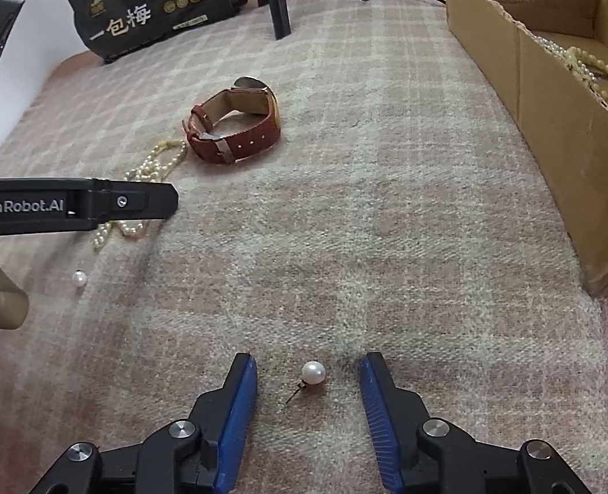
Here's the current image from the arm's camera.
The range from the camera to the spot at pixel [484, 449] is 65 mm.
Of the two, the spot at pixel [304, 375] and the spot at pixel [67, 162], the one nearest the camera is the spot at pixel [304, 375].
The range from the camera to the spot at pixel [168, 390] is 125 mm.
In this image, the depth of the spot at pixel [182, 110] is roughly 242 mm.
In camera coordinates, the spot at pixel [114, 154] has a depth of 236 mm.
